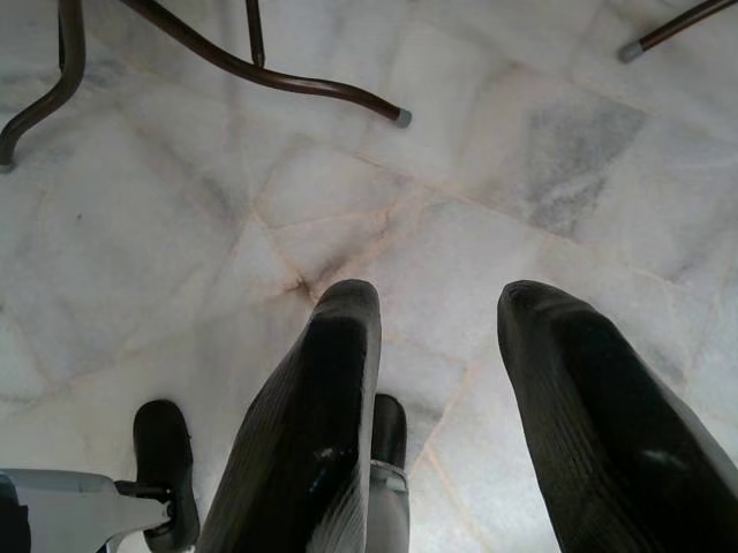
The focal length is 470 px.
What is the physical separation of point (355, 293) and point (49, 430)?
2.474 feet

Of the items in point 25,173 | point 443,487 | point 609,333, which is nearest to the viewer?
point 609,333

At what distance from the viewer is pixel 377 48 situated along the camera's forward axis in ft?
2.540

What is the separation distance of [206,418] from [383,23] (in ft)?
2.298

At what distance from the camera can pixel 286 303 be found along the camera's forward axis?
679 mm

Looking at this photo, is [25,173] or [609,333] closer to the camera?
[609,333]

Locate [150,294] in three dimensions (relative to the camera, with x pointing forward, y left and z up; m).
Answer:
(0.686, 0.325, -0.040)

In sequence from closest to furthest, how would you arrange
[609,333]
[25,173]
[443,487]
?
[609,333], [443,487], [25,173]

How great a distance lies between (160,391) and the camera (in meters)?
0.656

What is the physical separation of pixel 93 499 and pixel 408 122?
2.059 feet

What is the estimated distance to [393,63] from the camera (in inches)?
30.17

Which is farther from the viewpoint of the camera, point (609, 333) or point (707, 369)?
point (707, 369)

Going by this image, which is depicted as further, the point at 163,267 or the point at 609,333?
the point at 163,267

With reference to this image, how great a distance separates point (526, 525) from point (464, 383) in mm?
203

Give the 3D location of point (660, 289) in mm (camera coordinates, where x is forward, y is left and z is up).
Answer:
(670, -432, -33)

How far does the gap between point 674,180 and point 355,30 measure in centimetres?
57.1

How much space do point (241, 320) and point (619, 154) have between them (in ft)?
2.089

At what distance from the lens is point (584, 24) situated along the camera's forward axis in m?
0.791

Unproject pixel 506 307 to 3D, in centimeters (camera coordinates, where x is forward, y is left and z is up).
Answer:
(9.6, -2.9, -0.8)

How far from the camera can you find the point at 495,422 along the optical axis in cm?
63.6

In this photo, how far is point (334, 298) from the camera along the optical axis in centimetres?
8.4

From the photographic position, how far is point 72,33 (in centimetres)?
52.6

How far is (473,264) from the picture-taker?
2.240 feet
